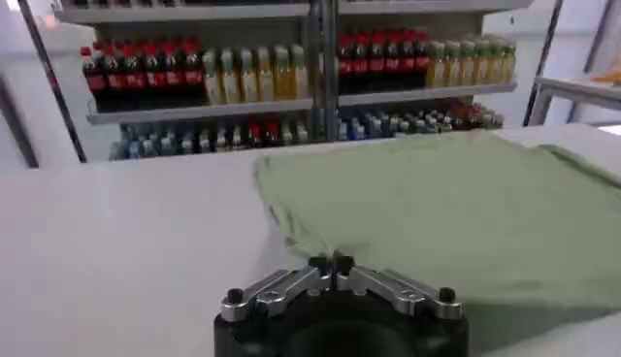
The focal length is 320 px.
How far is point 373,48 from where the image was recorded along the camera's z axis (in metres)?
1.36

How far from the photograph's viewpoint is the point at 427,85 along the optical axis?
1465mm

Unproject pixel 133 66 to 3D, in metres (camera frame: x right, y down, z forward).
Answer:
(-0.672, -0.439, 1.199)

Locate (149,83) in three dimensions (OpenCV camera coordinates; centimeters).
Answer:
(-62.3, -38.1, 122.8)

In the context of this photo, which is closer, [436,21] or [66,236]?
[66,236]

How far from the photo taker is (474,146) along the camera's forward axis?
68.4 cm

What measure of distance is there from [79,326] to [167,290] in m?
0.08

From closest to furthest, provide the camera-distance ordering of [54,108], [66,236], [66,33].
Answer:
[66,236] < [66,33] < [54,108]

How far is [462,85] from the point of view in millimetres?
1481

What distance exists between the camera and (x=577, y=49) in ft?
7.21

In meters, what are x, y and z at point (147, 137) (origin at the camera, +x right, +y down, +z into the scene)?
(-0.740, -0.206, 1.442)

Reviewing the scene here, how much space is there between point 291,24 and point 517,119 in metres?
1.85

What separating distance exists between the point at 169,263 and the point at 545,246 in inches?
17.69

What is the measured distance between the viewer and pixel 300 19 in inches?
57.79

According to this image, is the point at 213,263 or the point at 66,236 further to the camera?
the point at 66,236

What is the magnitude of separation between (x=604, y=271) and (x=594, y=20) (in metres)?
2.65

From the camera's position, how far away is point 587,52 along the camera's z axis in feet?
7.30

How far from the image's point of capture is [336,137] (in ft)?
4.74

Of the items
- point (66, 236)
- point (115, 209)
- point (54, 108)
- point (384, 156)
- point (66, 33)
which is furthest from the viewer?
point (54, 108)

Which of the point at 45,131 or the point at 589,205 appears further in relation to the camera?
the point at 45,131

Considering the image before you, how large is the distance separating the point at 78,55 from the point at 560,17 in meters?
2.81

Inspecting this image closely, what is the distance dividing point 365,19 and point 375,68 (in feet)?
1.09

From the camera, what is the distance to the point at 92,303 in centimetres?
32.3
